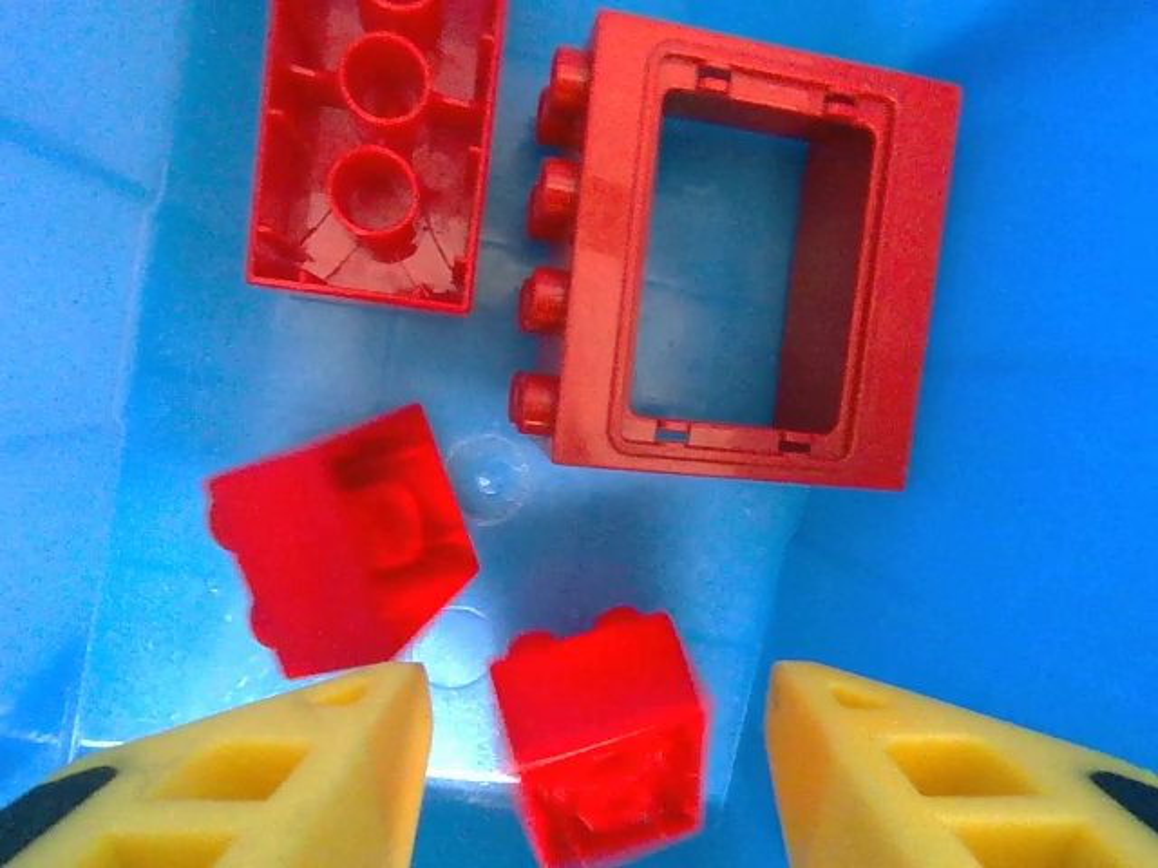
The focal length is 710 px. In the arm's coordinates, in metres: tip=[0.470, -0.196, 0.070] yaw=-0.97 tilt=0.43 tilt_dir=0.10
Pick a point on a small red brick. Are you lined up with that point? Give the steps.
Small red brick: at (607, 751)
Where the gripper would land: (567, 641)
Error right in the picture: about 0.004 m
Error up in the picture: about -0.015 m
Picture right, in the arm's axes = (cos(yaw), sin(yaw)) = (cos(-0.97), sin(-0.97)) = (0.565, -0.825)
Picture up, in the arm's axes = (-sin(yaw), cos(yaw)) = (0.825, 0.565)
Move = error right * picture right + error up * picture up = 0.004 * (0.565, -0.825) + (-0.015) * (0.825, 0.565) = (-0.010, -0.012) m
Target = tip + move = (0.470, -0.196) + (-0.010, -0.012) = (0.460, -0.208) m
Distance to move = sqrt((-0.010)^2 + (-0.012)^2) = 0.016 m
Lined up (within 0.02 m)? 0.016 < 0.02, so yes
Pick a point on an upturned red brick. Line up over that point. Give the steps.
Upturned red brick: at (375, 154)
Where the gripper would land: (567, 641)
Error right in the picture: about -0.027 m
Error up in the picture: about 0.073 m
Picture right, in the arm's axes = (cos(yaw), sin(yaw)) = (cos(-0.97), sin(-0.97)) = (0.565, -0.825)
Picture up, in the arm's axes = (-sin(yaw), cos(yaw)) = (0.825, 0.565)
Move = error right * picture right + error up * picture up = -0.027 * (0.565, -0.825) + 0.073 * (0.825, 0.565) = (0.045, 0.064) m
Target = tip + move = (0.470, -0.196) + (0.045, 0.064) = (0.515, -0.132) m
Distance to move = sqrt(0.045^2 + 0.064^2) = 0.078 m
Lined up before the move (within 0.02 m)? 0.078 >= 0.02, so no
